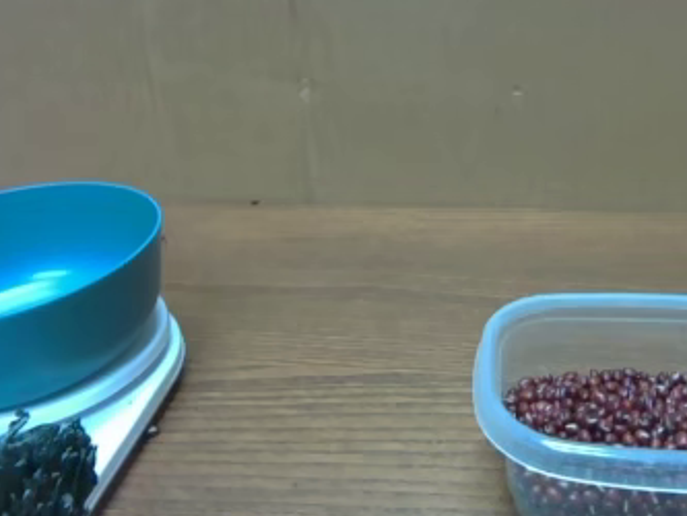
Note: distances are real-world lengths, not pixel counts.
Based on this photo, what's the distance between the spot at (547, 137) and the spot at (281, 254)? Roughly 10.0in.
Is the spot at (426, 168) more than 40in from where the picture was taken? No.
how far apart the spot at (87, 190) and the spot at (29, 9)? Roughly 11.4in.
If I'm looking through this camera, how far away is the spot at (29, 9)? Roughly 25.0in.
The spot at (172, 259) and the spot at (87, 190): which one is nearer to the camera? The spot at (87, 190).
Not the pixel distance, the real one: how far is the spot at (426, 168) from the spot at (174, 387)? Roughly 12.0in.
